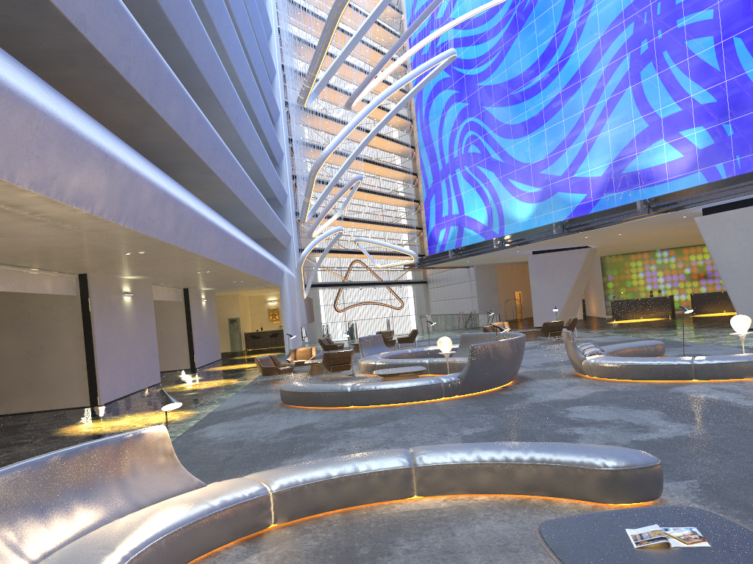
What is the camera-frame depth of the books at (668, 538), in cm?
371.0
